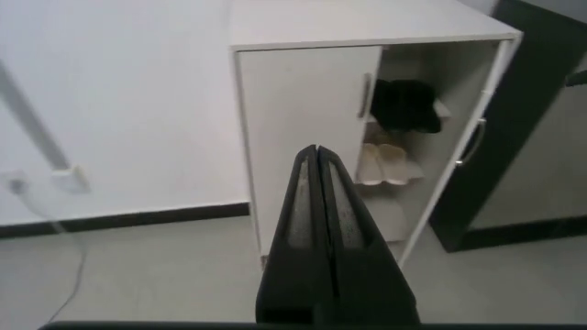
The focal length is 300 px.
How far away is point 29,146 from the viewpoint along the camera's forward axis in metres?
0.79

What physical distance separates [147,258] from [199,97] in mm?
558

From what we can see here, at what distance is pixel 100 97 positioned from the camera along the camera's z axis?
723 millimetres

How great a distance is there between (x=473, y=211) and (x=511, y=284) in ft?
1.09

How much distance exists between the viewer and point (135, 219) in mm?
1015

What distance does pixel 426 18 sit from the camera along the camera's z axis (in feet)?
1.74

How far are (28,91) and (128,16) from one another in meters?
0.31

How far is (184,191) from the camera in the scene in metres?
0.97

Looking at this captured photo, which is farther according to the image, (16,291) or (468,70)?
(16,291)

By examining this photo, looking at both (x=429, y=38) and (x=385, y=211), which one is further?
(x=385, y=211)

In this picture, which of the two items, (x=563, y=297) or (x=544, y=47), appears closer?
(x=544, y=47)

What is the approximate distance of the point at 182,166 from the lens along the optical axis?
901 mm

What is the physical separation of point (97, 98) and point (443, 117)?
2.663 feet

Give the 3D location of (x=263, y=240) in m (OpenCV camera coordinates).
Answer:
(-0.070, 0.180, 0.757)

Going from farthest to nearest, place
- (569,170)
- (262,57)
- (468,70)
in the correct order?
(569,170) → (468,70) → (262,57)

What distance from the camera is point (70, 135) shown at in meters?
0.78

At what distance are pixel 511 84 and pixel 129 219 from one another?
1.16 metres

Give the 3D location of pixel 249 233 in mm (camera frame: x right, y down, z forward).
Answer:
(-146, 220, 1031)

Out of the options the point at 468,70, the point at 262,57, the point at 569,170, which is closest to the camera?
the point at 262,57

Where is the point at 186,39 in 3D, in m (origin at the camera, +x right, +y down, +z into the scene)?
(-0.232, -0.286, 0.665)

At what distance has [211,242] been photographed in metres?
1.01

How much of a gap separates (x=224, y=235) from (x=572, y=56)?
0.99 m

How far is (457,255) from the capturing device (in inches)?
39.42
